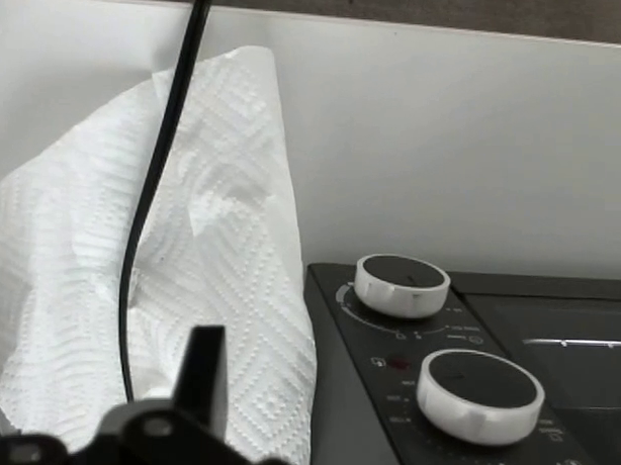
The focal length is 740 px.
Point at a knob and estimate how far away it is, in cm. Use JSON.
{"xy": [480, 396], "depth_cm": 24.8}
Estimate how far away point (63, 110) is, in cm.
34.9
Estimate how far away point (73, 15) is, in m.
0.34
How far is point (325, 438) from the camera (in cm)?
32.0
